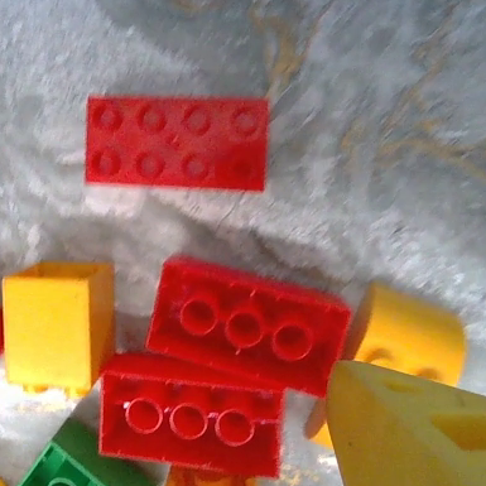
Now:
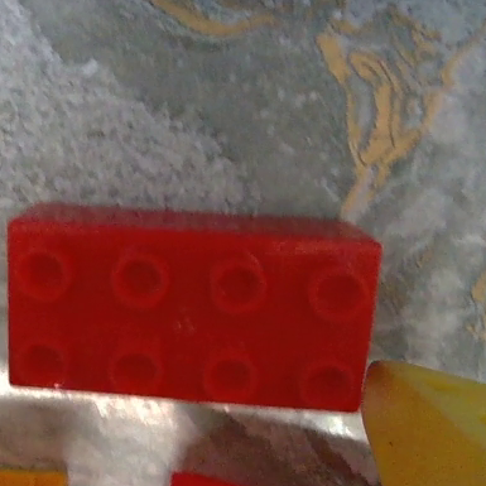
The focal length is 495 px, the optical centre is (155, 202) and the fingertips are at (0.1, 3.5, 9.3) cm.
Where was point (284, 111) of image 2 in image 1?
[230, 49]
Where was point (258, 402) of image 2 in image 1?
[210, 187]
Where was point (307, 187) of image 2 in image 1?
[244, 88]
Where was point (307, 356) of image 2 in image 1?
[233, 159]
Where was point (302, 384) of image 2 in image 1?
[231, 174]
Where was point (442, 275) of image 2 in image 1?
[323, 136]
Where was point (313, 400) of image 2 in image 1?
[238, 184]
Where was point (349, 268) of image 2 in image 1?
[250, 113]
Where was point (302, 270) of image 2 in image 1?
[228, 114]
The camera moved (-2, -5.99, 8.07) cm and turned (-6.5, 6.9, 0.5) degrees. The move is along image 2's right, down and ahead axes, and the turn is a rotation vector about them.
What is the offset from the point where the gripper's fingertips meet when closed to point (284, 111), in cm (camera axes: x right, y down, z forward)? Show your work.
Match in image 1: (230, 49)
Lens distortion: small
Corrected for the turn = (230, 49) rotated by (6.5, -6.9, -0.5) degrees = (170, -13)
Disparity in y = -13 - 111 = -124 px
Pixels from centre = -13 - 202 = -215 px
Depth = (focal length * move down - pixels from centre * move ahead) / disparity = (495 * (-5.99) - (-215) * 8.07) / (-124) = (-2965.05 - (-1735.05)) / (-124) = -1230 / (-124) = 9.9 cm
Right of the camera = (x - centre x) * depth / focal length = (284 - 155) * 9.9 / 495 = 2.6 cm
Down from the camera = (y - centre y) * depth / focal length = (111 - 202) * 9.9 / 495 = -1.8 cm
From the fingertips = (right, down, depth) - fingertips = (2.6, -1.8, 9.9) - (0.1, 3.5, 9.3) = (2.5, -5.3, 0.6) cm
Would the fingertips close on that exact spot? no
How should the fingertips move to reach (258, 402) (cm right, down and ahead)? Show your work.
Match in image 1: (210, 187)
Lens distortion: small
Corrected for the turn = (210, 187) rotated by (6.5, -6.9, -0.5) degrees = (150, 130)
Disparity in y = 130 - 402 = -272 px
Pixels from centre = 130 - 202 = -72 px
Depth = (focal length * move down - pixels from centre * move ahead) / disparity = (495 * (-5.99) - (-72) * 8.07) / (-272) = (-2965.05 - (-581.04)) / (-272) = -2384.01 / (-272) = 8.8 cm
Right of the camera = (x - centre x) * depth / focal length = (258 - 155) * 8.8 / 495 = 1.8 cm
Down from the camera = (y - centre y) * depth / focal length = (402 - 202) * 8.8 / 495 = 3.6 cm
From the fingertips = (right, down, depth) - fingertips = (1.8, 3.6, 8.8) - (0.1, 3.5, 9.3) = (1.7, 0.1, -0.5) cm
Would the fingertips close on that exact spot? yes
